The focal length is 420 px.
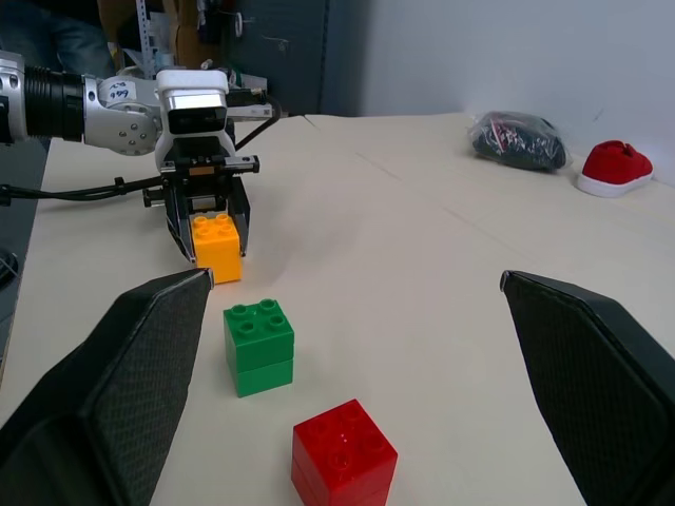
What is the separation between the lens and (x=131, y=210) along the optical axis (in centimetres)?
39.2

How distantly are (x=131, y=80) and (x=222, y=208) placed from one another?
0.14 meters

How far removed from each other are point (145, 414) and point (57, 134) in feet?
1.15

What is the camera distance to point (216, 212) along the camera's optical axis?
33.5cm

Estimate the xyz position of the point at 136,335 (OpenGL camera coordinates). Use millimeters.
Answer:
(-31, -13, -66)

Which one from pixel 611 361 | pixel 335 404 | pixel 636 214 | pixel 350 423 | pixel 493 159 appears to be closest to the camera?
pixel 611 361

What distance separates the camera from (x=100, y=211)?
15.14 inches

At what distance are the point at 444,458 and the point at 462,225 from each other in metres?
0.28

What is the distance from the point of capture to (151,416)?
68mm

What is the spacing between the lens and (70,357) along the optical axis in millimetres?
62

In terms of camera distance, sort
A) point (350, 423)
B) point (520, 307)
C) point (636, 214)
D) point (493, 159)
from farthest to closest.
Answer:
point (493, 159), point (636, 214), point (350, 423), point (520, 307)

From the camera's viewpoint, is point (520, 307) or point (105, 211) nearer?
point (520, 307)

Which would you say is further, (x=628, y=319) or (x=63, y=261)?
(x=63, y=261)

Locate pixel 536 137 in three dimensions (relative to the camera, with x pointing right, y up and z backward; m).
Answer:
(0.310, 0.173, -0.625)

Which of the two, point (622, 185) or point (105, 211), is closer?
point (105, 211)

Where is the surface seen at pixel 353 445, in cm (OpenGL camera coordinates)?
(0.9, -7.6, -16.1)

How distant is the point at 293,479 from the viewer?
180 millimetres

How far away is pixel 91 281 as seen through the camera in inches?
11.64

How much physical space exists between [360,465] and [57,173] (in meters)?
0.46

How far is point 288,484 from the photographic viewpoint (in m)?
0.18

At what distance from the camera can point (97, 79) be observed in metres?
0.34

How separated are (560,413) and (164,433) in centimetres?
7.2

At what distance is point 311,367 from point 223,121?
18.0 centimetres
